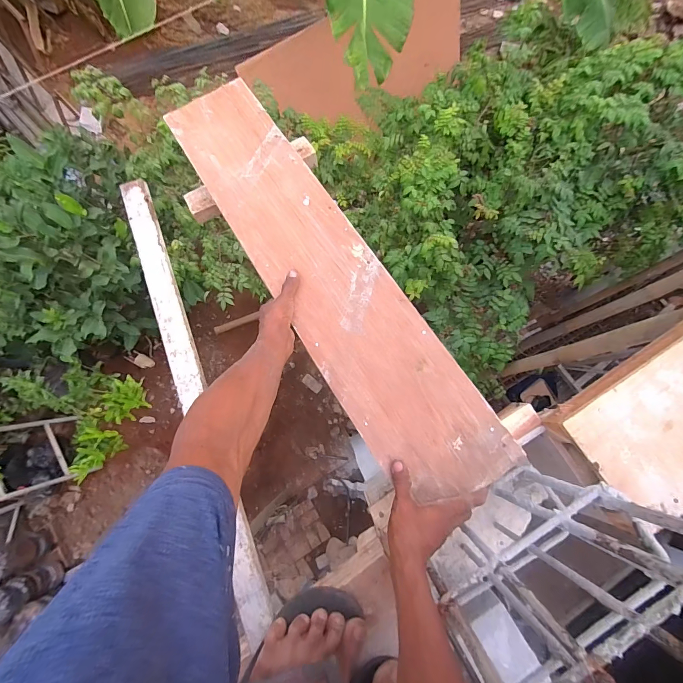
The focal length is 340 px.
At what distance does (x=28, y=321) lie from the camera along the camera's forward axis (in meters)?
1.938

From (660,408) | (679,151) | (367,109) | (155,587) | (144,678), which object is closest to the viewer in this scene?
(144,678)

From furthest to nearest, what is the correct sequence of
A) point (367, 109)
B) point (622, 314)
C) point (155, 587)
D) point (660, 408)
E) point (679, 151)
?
point (367, 109) → point (622, 314) → point (679, 151) → point (660, 408) → point (155, 587)

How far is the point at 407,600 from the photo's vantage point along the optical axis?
359 mm

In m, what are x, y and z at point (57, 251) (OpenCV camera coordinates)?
(-1.373, -0.435, 1.666)

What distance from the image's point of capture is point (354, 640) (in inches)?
16.09

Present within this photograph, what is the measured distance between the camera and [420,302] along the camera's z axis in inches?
70.41

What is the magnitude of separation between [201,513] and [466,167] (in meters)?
1.927

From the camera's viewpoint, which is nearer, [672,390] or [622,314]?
[672,390]

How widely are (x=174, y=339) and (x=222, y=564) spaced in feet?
1.161

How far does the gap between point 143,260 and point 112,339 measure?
237.2cm

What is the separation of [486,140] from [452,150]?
0.220 m

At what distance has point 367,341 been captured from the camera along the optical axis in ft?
1.713

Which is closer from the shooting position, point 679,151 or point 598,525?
point 598,525

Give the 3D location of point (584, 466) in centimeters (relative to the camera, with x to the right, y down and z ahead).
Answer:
(36.6, 18.8, 52.0)

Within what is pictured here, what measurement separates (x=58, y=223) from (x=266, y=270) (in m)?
1.724

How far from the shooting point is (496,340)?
1705mm

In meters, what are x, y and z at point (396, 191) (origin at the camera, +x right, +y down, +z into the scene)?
(0.265, -0.727, 1.671)

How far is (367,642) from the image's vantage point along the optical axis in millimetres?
425

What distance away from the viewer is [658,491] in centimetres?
46.9

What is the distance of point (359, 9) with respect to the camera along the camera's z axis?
4.725ft

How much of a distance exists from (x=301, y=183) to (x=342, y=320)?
10.56 inches

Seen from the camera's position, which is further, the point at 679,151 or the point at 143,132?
the point at 143,132
